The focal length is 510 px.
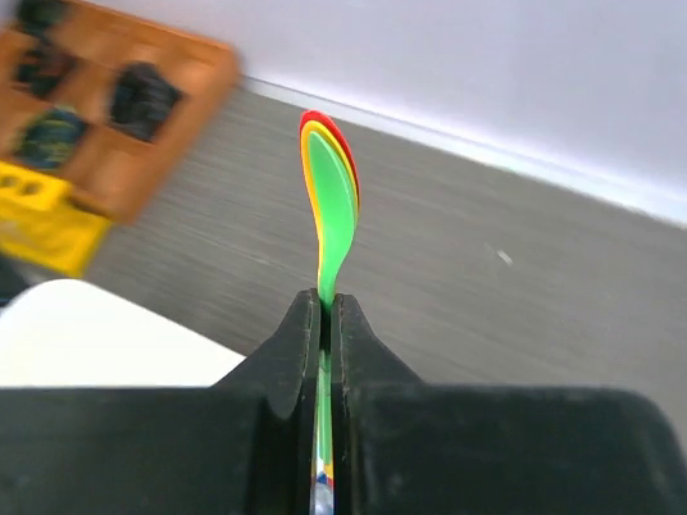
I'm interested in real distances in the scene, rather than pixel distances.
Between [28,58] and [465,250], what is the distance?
0.62 m

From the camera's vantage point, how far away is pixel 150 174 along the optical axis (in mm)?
587

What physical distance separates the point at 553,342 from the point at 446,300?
109mm

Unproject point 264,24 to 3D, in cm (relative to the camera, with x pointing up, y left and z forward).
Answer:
(27.7, 9.4, 58.8)

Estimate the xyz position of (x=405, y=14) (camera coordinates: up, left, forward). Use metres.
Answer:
(0.241, -0.062, 0.493)

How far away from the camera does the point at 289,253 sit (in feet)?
1.84

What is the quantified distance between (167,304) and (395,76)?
0.36m

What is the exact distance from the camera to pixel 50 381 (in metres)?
0.40

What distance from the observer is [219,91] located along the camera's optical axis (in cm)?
64.3

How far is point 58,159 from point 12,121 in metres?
0.14

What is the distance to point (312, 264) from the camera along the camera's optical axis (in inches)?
21.71

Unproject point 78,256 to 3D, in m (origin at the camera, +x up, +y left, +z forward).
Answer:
(0.001, 0.300, 0.563)

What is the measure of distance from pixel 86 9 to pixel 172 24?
0.14 metres

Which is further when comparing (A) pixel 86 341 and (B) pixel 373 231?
(B) pixel 373 231

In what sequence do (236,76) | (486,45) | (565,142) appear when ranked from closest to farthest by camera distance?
(486,45), (565,142), (236,76)

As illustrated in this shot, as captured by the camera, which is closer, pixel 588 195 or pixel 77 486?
pixel 77 486

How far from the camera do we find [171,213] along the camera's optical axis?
594 mm

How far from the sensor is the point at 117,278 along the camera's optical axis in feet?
1.85

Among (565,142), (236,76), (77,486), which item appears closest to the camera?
(77,486)

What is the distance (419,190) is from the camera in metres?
0.58

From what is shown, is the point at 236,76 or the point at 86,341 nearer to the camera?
the point at 86,341

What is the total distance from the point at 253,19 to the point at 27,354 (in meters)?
0.44

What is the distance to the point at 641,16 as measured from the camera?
40.0 cm
